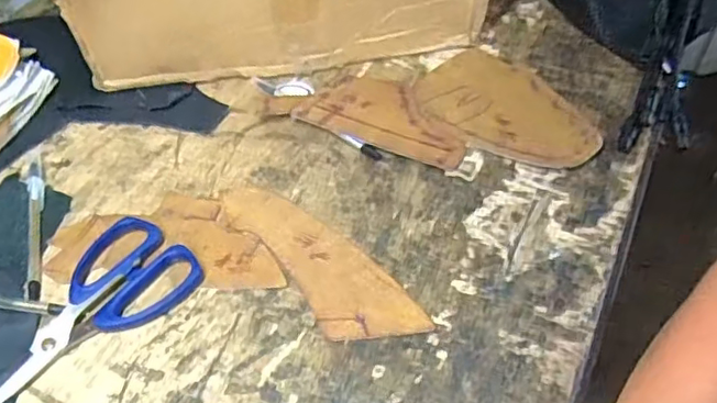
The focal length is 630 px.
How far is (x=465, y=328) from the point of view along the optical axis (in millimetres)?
403

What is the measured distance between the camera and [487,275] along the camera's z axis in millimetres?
432

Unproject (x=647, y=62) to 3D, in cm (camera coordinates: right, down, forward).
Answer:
(23.7, -11.3, 55.4)

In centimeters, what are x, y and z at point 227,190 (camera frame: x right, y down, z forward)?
(-10.2, -0.7, 48.4)

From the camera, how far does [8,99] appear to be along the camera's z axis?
53.2cm

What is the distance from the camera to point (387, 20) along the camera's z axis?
0.558 meters

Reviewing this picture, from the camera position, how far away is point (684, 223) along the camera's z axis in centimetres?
177.4

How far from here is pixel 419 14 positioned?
56.0 centimetres

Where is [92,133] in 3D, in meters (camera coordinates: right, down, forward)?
(-0.229, -0.057, 0.539)

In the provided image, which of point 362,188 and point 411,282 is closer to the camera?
point 411,282

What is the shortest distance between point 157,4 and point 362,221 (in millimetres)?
229

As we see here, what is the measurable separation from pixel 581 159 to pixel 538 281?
0.114 metres

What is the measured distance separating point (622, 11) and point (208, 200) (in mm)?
386

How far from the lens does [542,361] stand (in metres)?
0.388

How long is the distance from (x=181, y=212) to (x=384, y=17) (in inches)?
9.39

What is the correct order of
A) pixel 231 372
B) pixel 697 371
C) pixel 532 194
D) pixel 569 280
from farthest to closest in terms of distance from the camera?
pixel 532 194 > pixel 569 280 > pixel 231 372 > pixel 697 371

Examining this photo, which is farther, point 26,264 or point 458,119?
point 458,119

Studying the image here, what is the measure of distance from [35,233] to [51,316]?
8.0 centimetres

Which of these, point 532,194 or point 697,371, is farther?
point 532,194

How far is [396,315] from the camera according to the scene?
0.406 meters

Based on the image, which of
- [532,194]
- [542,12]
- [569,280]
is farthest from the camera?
[542,12]

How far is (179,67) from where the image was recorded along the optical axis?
1.810ft

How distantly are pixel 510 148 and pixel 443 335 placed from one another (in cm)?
17.6
